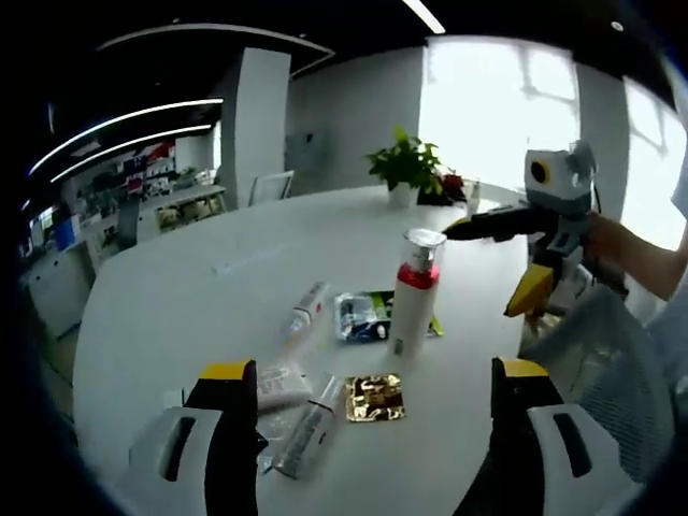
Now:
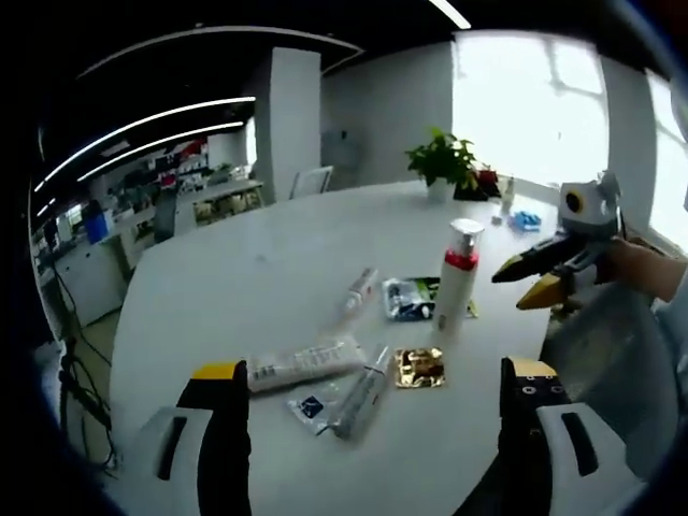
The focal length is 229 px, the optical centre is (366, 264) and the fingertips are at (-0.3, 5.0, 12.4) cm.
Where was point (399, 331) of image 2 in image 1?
[351, 355]
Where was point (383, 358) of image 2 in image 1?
[329, 391]
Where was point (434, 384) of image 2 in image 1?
[392, 417]
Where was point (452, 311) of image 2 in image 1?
[409, 332]
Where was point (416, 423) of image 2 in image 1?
[372, 461]
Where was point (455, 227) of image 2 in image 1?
[410, 239]
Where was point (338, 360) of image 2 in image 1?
[281, 390]
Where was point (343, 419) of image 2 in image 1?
[286, 461]
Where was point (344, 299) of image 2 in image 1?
[290, 319]
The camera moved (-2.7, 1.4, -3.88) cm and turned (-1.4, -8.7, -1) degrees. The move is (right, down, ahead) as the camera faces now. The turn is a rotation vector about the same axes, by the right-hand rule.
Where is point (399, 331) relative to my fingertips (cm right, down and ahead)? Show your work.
Same point in image 1: (351, 355)
Lens distortion: too large to triangulate
Depth ≈ 32.4 cm
Right of the camera ≈ 4.8 cm
Down from the camera ≈ 9.8 cm
From the fingertips = (right, down, depth) - fingertips = (4.8, 9.8, 32.4) - (-0.3, 5.0, 12.4) = (5.1, 4.8, 20.0) cm
Is that point where the fingertips would close? no
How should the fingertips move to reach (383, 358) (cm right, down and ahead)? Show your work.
Same point in image 1: (329, 391)
Lens distortion: too large to triangulate
Depth ≈ 25.3 cm
Right of the camera ≈ 1.9 cm
Down from the camera ≈ 11.1 cm
From the fingertips = (right, down, depth) - fingertips = (1.9, 11.1, 25.3) - (-0.3, 5.0, 12.4) = (2.2, 6.1, 12.9) cm
Is that point where the fingertips would close? no
